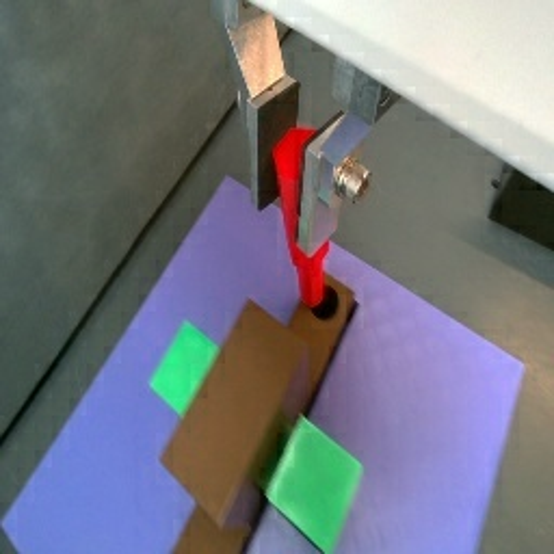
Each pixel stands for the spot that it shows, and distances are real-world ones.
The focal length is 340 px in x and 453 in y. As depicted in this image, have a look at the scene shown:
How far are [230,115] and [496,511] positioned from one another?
14.15 inches

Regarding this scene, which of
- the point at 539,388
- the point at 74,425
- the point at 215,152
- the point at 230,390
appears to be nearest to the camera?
the point at 230,390

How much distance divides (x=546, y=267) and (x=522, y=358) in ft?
0.23

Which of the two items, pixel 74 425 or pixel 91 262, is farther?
pixel 91 262

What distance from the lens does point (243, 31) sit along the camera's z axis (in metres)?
0.12

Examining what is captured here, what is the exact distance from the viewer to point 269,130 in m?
0.14

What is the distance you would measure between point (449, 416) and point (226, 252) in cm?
16.7

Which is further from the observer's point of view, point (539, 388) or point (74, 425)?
point (539, 388)

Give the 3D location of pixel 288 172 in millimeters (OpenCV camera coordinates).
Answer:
(8, -33, 139)

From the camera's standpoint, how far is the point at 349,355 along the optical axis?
0.21m

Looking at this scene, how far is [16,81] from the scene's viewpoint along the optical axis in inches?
10.66

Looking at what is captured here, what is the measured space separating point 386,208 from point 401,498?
19.6 cm

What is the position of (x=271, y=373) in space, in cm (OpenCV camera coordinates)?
(0.0, 2.8, 13.5)

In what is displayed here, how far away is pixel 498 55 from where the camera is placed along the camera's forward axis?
58mm

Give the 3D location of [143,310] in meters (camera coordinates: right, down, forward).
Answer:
(-0.091, 0.017, 0.244)

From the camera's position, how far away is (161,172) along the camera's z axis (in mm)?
340

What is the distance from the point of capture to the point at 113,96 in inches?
12.27

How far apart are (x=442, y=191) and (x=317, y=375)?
0.20 meters

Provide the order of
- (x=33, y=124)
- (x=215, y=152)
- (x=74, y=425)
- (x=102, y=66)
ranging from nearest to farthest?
(x=74, y=425) → (x=33, y=124) → (x=102, y=66) → (x=215, y=152)

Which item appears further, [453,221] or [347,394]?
[453,221]

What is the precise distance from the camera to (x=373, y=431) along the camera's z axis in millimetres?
198

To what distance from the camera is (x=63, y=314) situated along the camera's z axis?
0.30 m

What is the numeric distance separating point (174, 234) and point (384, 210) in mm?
202
